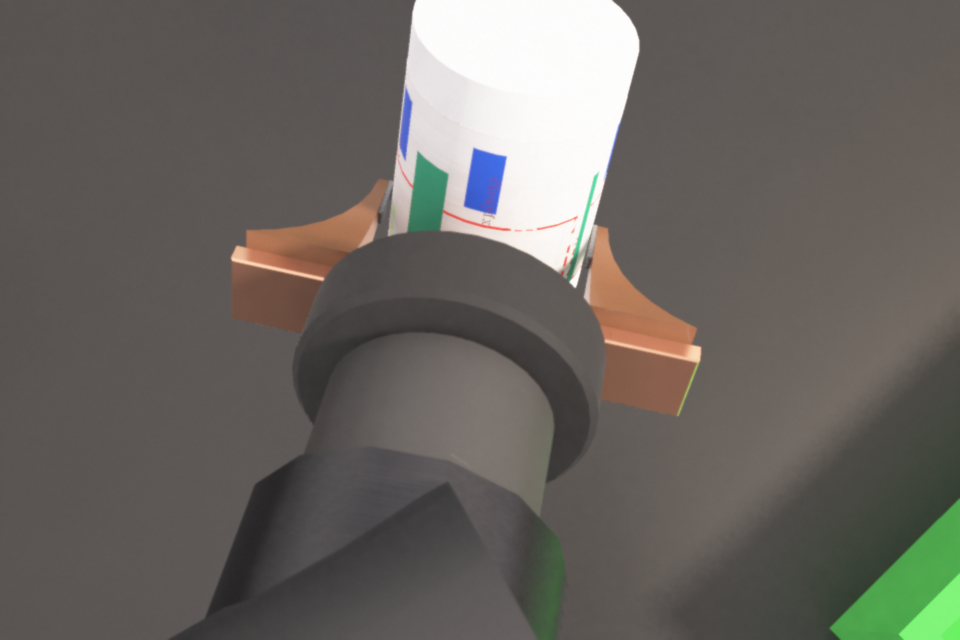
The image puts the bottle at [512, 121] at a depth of 33.1 centimetres.
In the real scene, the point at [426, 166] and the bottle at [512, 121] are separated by 3.5 centimetres, point to point.
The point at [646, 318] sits 34.2 centimetres from the camera.
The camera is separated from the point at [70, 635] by 67.0 centimetres.
